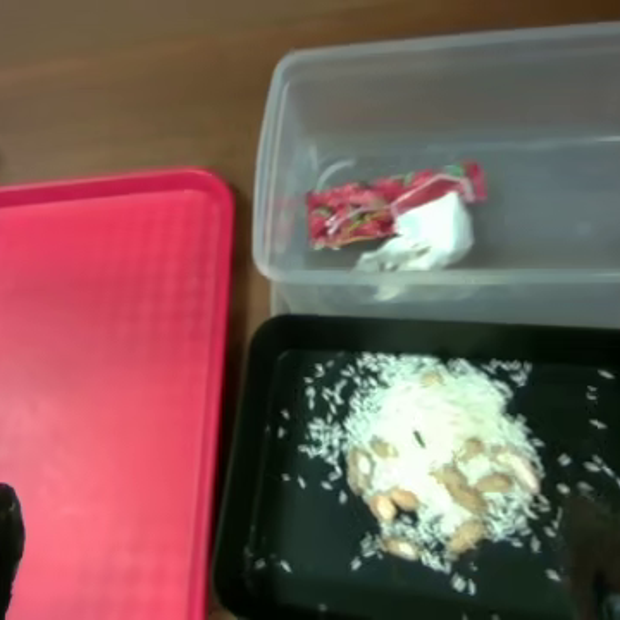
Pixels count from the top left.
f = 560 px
Query: Give me the in-plane correction for aiming the gripper at the black tray @ 285,522. [centimeters] Roughly is fine.
Result: The horizontal and vertical correction to target the black tray @ 285,522 is 0 cm left and 20 cm down.
Query: Give the lateral move that would center the gripper on the red wrapper. [centimeters] Roughly is fine.
Result: In the left-right direction, the red wrapper is displaced from the claw by 5 cm right.
Query: Identify whether the red tray @ 43,381 is left or right of the gripper in the image.
Result: To line up with the red tray @ 43,381, the gripper must shift left.
Query: Quick check: fingertips to the black tray @ 285,522, along the approach axis, how far in centimeters? Roughly is fine.
Result: The forward distance from the fingertips along the tool axis to the black tray @ 285,522 is 19 cm.
